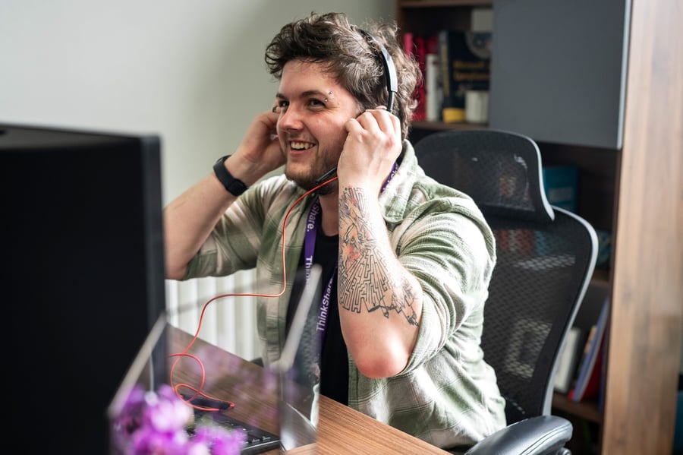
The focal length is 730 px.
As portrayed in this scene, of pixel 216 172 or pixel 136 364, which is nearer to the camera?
pixel 136 364

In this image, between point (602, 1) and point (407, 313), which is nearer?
point (407, 313)

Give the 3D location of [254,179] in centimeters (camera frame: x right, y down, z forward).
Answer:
(-19, -10, 157)

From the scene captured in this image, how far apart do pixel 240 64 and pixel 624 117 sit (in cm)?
115

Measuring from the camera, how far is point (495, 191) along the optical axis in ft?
4.89

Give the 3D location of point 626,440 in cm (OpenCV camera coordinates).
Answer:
(85, 63, 218)

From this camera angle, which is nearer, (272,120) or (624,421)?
(272,120)

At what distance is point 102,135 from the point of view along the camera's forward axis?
0.48 metres

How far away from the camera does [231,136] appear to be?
232 cm

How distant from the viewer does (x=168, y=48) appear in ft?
6.94

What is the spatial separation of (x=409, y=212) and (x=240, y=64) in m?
1.18

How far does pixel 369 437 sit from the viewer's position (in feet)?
3.36

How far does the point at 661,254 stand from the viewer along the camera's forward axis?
83.0 inches

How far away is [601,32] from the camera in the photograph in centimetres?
191

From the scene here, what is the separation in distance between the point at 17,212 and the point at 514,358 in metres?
1.11

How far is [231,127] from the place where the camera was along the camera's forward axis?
7.59 ft

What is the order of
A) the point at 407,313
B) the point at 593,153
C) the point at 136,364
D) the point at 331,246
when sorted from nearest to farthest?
the point at 136,364 → the point at 407,313 → the point at 331,246 → the point at 593,153

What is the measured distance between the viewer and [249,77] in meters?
2.34

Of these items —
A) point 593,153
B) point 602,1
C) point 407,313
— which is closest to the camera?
point 407,313

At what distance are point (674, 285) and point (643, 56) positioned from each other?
703 millimetres

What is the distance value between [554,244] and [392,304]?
45 cm

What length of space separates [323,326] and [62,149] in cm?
83

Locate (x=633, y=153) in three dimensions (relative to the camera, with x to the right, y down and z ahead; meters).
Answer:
(0.78, -0.20, 1.96)
